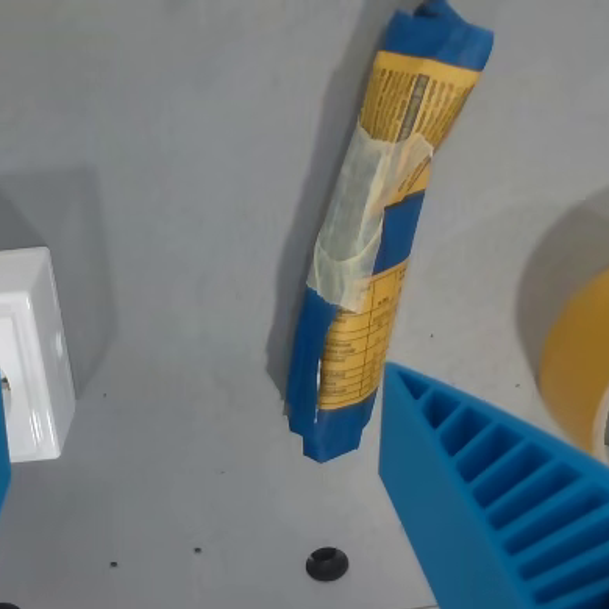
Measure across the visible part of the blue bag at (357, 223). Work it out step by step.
Physical size: about 3.2 cm
Endpoints: (326, 213), (412, 241)
Size in pixels = sqrt((412 - 326)^2 + (241 - 213)^2) = 90 px
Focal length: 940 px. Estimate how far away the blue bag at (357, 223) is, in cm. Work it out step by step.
Distance = focal length * physical size / size in pixels = 940 * 3.2 / 90 = 33.4 cm
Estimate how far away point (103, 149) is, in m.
0.33
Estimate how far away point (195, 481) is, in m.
0.39
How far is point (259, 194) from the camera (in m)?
0.33
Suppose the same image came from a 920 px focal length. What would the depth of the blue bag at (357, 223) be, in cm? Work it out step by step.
Distance = focal length * physical size / size in pixels = 920 * 3.2 / 90 = 32.7 cm
